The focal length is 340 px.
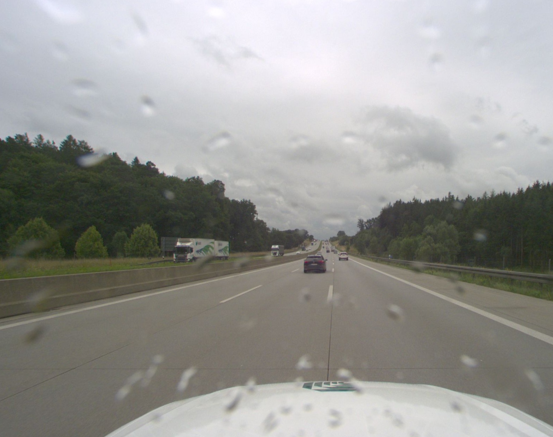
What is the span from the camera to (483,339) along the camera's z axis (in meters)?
5.29

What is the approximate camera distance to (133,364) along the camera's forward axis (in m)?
4.97

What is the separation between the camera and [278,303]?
10.6 meters

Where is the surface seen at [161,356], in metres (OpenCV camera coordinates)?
(-1.70, 2.07, 5.30)

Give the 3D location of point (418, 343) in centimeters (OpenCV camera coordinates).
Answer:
(235, 203, 521)

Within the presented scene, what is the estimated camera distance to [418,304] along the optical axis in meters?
9.23

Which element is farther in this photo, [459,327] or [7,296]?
[7,296]

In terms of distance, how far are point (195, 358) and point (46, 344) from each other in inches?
122

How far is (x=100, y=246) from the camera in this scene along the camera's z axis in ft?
194

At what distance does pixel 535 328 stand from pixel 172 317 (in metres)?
8.07

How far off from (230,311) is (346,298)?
408 cm

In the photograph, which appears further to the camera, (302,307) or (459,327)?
(302,307)

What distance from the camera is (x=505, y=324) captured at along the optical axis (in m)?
6.37

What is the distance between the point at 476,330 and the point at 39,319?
10052 millimetres

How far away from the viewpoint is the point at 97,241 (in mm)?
59844

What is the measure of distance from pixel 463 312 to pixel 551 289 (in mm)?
5783

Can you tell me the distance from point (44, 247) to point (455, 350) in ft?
182

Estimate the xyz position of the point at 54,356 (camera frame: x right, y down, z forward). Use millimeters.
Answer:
(-3310, 2098, 5589)

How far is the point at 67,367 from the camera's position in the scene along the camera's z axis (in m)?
5.00

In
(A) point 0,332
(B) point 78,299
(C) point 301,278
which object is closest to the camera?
(A) point 0,332

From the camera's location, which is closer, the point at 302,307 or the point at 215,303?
the point at 302,307

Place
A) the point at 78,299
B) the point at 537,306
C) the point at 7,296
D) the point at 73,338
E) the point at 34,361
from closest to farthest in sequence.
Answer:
the point at 34,361 → the point at 73,338 → the point at 537,306 → the point at 7,296 → the point at 78,299

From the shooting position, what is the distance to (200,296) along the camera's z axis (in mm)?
13063
